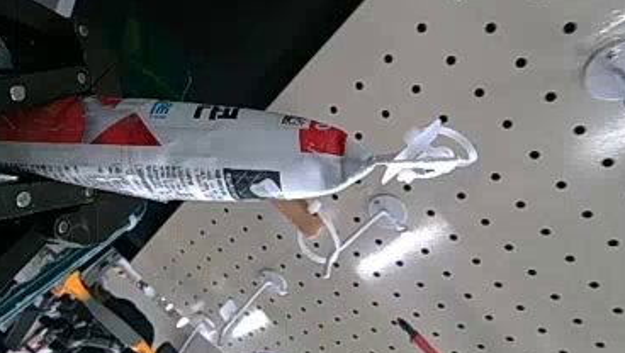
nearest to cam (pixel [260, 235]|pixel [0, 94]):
Pixel [0, 94].
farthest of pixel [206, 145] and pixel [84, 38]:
Pixel [84, 38].
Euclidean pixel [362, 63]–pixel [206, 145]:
198 mm.
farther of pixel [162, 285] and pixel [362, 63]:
Pixel [162, 285].
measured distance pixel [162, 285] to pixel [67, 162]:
483 mm.
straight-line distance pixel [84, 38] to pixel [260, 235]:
298 mm.
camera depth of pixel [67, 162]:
99 mm.
